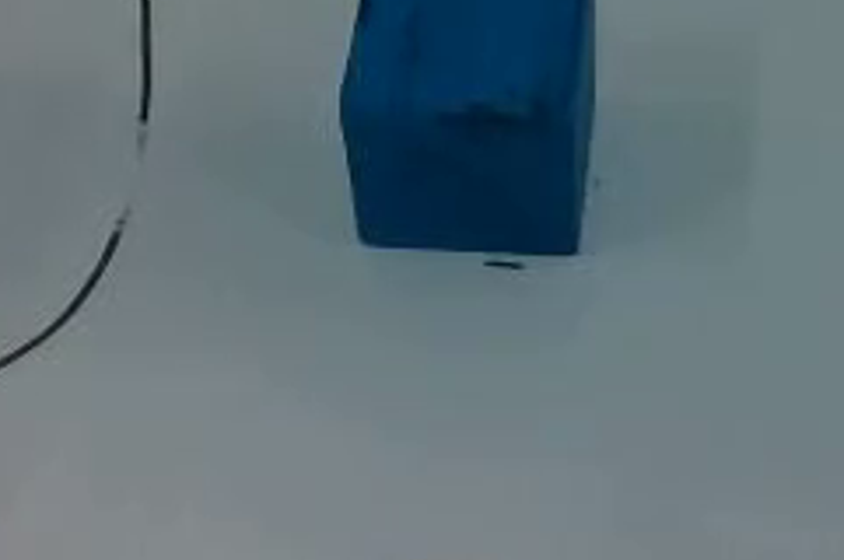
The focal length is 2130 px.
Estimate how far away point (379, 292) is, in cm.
47.3
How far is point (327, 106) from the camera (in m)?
0.509
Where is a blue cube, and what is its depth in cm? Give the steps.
Location: (467, 99)
Opposite edges: (341, 88), (589, 101)
Size in pixels = √((589 − 341)² + (101 − 88)²) = 248 px
Real size ≈ 5.3 cm
Depth = focal length × real size / size in pixels = 2130 × 5.3 / 248 = 45.5 cm
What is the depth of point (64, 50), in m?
0.523
